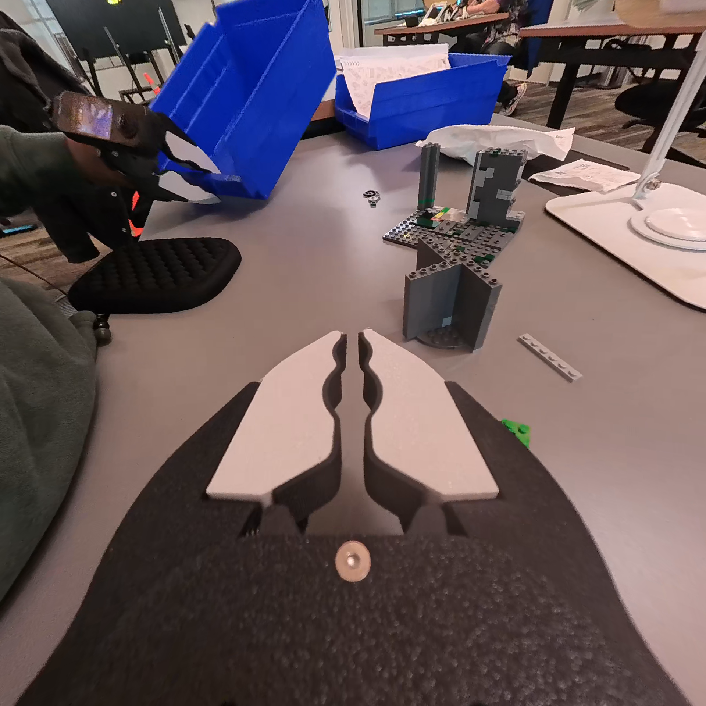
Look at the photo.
Prompt: Estimate depth: the spot at pixel (463, 679).
[A] 11.0 cm [B] 3.8 cm [C] 2.3 cm [D] 6.5 cm
Response: [B]

Prompt: Distance from the spot at pixel (630, 314) to the spot at pixel (682, 220)?
[A] 15.9 cm [B] 11.3 cm [C] 22.5 cm [D] 8.0 cm
Response: [A]

Prompt: Estimate the distance from the camera to the spot at pixel (687, 416).
[A] 10.4 cm [B] 17.9 cm [C] 6.0 cm
Response: [B]

Prompt: How far into the scene is the spot at pixel (488, 224), counting from the camera?
[A] 126.4 cm [B] 18.1 cm [C] 34.6 cm [D] 66.1 cm
Response: [C]

Prompt: How far away does the spot at pixel (630, 314) sit from the point where this was shot?
[A] 23.8 cm [B] 12.6 cm
Response: [A]

Prompt: Estimate the camera's range to the spot at pixel (315, 135).
[A] 73.5 cm [B] 40.9 cm
Response: [A]

Prompt: From where this photo was taken, how far away is the spot at pixel (682, 220)?
[A] 29.7 cm [B] 13.7 cm [C] 64.2 cm [D] 139.0 cm
Response: [A]

